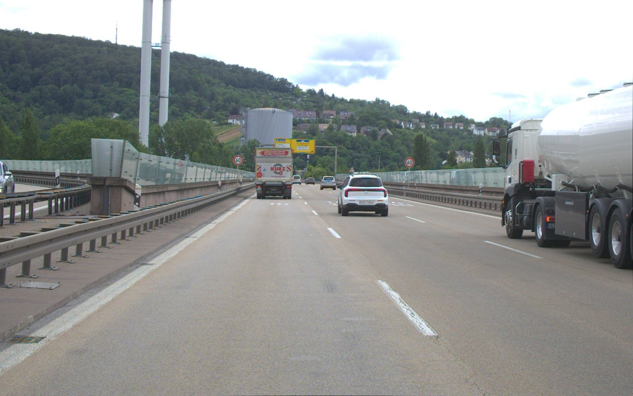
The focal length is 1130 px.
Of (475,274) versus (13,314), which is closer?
(13,314)

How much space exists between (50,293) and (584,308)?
21.0ft

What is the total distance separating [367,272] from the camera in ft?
59.7

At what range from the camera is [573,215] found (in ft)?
80.0

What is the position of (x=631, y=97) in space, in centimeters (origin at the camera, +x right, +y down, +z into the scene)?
(581, -175, 2070)

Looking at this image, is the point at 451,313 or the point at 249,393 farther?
the point at 451,313

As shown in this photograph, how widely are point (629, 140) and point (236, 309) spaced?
9.44m

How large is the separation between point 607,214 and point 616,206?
1.84ft

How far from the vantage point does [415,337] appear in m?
10.8

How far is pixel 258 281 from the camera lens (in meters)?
16.4

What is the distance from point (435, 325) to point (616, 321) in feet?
6.71

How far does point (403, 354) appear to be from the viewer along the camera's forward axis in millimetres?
9807

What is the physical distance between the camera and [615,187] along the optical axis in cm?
2076

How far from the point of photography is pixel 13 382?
833 cm

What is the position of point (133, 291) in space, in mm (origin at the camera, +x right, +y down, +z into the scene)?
(-2390, 1273, 14882)

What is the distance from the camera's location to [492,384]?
8377 mm

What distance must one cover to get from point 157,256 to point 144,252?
25cm

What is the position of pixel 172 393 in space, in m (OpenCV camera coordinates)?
(-1.01, 1.41, 8.01)

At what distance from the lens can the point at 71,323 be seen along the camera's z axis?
1169 centimetres

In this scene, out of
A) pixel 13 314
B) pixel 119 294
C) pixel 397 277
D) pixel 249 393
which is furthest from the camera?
pixel 397 277

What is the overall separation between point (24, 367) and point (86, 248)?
33.6 feet

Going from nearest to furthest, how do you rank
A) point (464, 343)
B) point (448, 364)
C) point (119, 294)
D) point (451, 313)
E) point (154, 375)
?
point (154, 375)
point (448, 364)
point (464, 343)
point (451, 313)
point (119, 294)

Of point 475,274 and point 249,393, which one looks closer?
point 249,393
